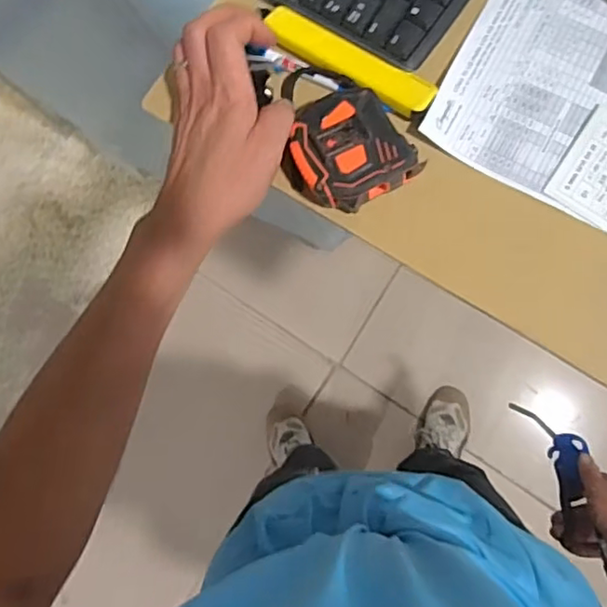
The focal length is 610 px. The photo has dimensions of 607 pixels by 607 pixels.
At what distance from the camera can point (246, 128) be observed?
0.385 metres

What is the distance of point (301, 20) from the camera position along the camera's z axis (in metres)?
0.430

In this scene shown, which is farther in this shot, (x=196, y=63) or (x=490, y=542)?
(x=490, y=542)

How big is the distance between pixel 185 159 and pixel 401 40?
17.8cm

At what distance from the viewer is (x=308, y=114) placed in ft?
1.328

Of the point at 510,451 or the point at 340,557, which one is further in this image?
the point at 510,451

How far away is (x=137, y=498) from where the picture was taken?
4.857ft

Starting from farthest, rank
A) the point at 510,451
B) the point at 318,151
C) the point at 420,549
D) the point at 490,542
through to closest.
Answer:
the point at 510,451, the point at 490,542, the point at 420,549, the point at 318,151

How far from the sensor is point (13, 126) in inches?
63.05

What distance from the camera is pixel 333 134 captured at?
1.294ft

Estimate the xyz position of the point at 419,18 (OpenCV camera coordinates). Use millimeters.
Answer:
(85, -209, 414)

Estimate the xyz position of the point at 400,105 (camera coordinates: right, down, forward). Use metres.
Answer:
(0.070, -0.142, 0.414)

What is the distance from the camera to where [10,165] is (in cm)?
161.7

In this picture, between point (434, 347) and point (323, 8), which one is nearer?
point (323, 8)

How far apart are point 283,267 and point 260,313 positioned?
0.403 ft

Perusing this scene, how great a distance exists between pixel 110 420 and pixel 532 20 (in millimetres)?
410

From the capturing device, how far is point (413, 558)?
42.2 centimetres

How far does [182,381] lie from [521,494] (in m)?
0.813

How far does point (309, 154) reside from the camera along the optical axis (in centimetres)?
39.7

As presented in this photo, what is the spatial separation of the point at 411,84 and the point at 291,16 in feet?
0.344

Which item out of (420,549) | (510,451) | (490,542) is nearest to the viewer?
(420,549)

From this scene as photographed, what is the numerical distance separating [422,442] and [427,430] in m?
0.029

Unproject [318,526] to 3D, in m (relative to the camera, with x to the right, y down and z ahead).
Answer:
(0.016, 0.190, 0.563)
